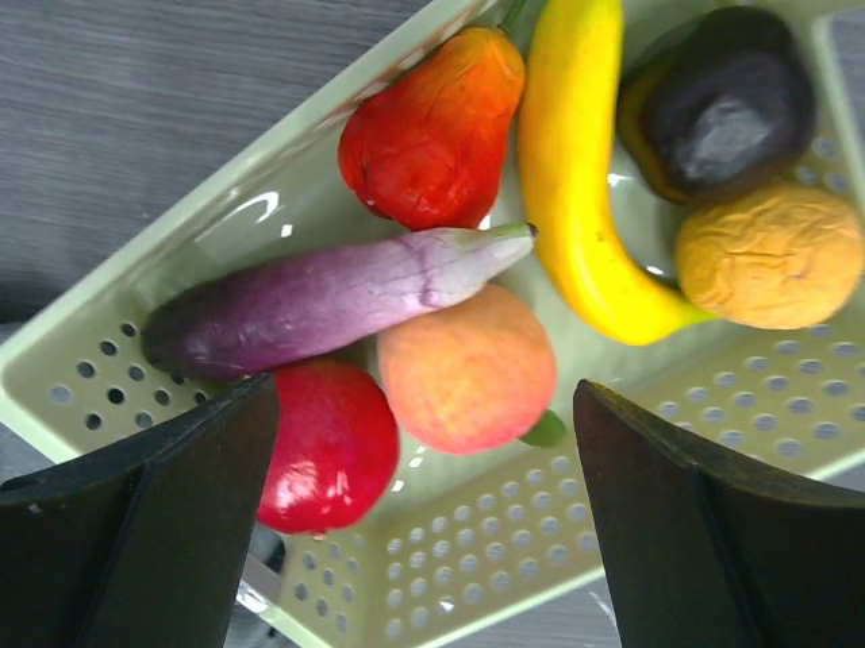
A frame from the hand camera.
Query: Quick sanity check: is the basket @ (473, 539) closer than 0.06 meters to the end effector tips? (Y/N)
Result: N
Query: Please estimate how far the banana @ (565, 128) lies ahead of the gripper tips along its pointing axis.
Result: approx. 8.6 centimeters
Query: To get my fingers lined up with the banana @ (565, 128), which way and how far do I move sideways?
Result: 4.7 centimeters to the right
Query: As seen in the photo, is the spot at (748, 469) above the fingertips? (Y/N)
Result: N
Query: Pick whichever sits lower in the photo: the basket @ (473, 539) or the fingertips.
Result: the basket @ (473, 539)
